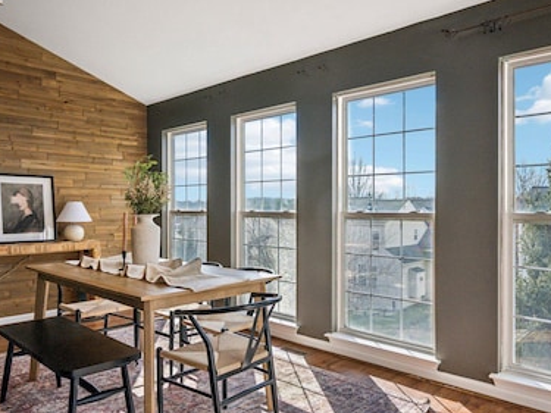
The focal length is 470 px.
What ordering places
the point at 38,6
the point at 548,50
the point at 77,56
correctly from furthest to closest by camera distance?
the point at 77,56 > the point at 38,6 > the point at 548,50

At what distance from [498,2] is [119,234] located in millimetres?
4651

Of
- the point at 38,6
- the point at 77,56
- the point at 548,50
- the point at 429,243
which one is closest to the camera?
the point at 548,50

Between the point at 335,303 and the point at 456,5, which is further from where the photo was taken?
the point at 335,303

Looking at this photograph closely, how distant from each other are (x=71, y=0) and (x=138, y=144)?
2175mm

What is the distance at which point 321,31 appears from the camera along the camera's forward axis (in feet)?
12.8

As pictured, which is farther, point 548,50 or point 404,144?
point 404,144

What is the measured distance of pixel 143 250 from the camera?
2.98 metres

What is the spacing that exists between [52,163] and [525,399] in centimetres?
497

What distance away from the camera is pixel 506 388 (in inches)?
122

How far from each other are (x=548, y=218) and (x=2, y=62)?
5.22 meters

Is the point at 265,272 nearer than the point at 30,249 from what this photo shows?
Yes

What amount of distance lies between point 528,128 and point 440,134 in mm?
550

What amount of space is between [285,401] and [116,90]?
442cm

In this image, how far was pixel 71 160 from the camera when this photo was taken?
17.7 feet

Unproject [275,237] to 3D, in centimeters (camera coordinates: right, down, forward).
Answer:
(-1, 31, 469)

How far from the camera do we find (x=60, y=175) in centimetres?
531

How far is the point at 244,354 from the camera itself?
2464 millimetres

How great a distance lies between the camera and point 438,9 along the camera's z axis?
135 inches

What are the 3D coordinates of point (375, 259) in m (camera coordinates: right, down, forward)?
(0.82, 0.44, 3.91)

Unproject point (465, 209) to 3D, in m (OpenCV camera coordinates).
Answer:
(1.31, 0.02, 3.32)

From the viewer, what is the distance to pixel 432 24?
351 cm

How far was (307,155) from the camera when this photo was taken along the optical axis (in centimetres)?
427
